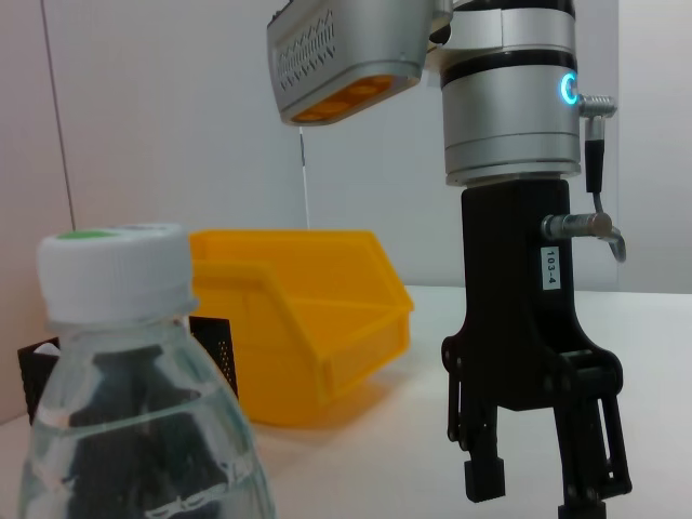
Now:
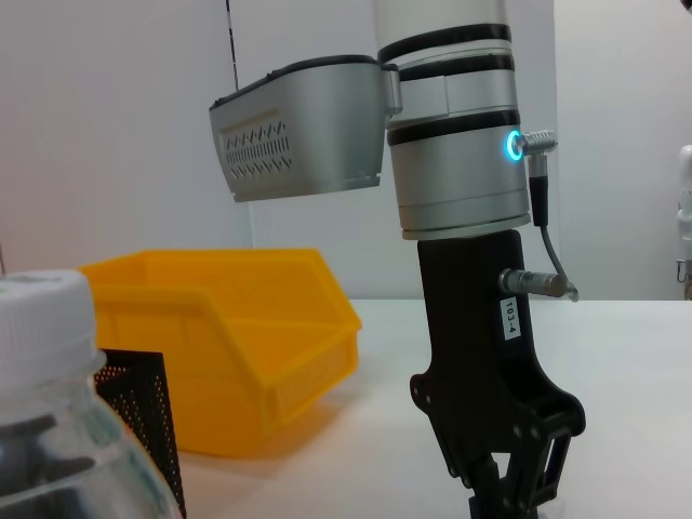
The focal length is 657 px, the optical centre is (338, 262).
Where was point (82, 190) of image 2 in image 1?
[150, 171]
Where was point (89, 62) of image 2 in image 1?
[159, 48]
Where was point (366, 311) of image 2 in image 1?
[419, 297]
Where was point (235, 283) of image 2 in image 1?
[292, 263]
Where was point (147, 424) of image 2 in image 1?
hidden
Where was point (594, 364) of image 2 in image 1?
[649, 355]
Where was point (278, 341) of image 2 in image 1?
[332, 319]
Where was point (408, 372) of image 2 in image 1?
hidden
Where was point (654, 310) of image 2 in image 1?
out of view
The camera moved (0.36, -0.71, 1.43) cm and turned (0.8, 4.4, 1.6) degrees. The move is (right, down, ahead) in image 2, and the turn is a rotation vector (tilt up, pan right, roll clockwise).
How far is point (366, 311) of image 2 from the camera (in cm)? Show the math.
In image 1: (419, 297)
Lens distortion: small
Without the rotation = (419, 297) rotated by (-0.8, -4.4, -1.6) degrees = (369, 304)
Disparity in y = 304 − 311 = -7 px, too small to triangulate
Estimated depth ≈ 79.4 cm
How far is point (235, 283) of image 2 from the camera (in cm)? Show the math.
In image 1: (292, 263)
Lens distortion: small
Without the rotation = (292, 263) rotated by (-0.8, -4.4, -1.6) degrees = (241, 274)
Disparity in y = 274 − 283 = -9 px, too small to triangulate
Estimated depth ≈ 55.2 cm
